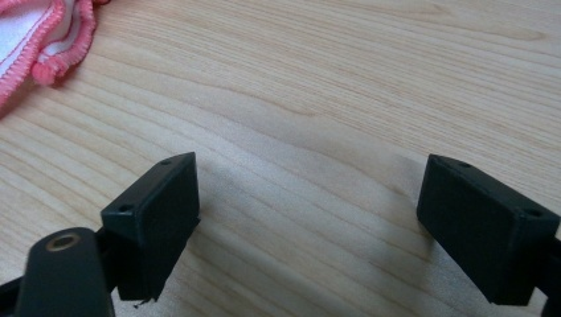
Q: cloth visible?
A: Yes.
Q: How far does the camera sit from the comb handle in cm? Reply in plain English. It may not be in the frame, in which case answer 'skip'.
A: skip
